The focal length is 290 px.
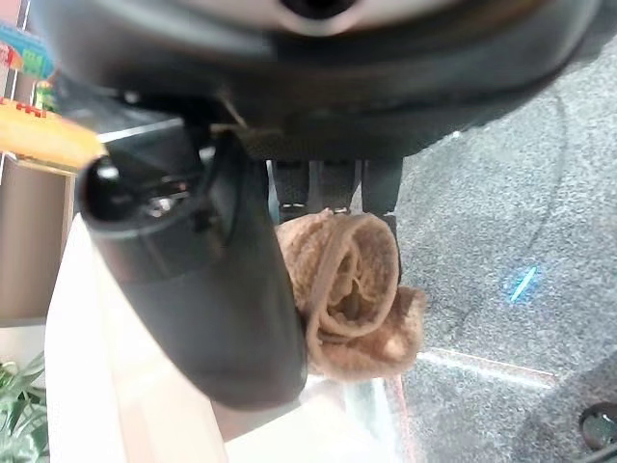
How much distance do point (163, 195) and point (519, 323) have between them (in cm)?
50.1

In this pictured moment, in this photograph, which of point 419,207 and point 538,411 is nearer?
point 538,411

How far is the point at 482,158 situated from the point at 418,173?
0.10 metres

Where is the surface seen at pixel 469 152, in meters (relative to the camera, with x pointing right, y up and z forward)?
(0.261, 0.139, 0.474)

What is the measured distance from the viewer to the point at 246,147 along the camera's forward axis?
6.4 centimetres

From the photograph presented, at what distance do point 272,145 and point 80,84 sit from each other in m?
0.03

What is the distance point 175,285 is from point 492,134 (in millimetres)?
535

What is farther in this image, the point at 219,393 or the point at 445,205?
the point at 445,205

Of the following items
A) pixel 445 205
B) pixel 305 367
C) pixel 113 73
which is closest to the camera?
pixel 113 73

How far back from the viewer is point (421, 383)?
49.8 cm

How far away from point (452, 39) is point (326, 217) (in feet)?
0.21

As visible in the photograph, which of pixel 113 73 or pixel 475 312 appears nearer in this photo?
pixel 113 73

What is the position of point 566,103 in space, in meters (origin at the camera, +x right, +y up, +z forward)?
(0.356, 0.187, 0.404)

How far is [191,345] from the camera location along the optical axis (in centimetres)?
7.3

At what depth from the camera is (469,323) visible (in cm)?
45.7

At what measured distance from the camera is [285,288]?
0.08m

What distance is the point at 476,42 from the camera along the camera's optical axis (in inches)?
1.72

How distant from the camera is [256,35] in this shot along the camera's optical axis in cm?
4.2

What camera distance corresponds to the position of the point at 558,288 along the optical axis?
392 mm

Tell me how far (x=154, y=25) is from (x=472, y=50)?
4.6 cm

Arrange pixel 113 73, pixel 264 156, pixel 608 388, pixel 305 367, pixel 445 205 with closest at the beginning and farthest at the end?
pixel 113 73
pixel 264 156
pixel 305 367
pixel 608 388
pixel 445 205

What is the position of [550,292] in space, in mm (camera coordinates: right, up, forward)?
(328, -72, 397)

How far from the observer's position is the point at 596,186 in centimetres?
37.6
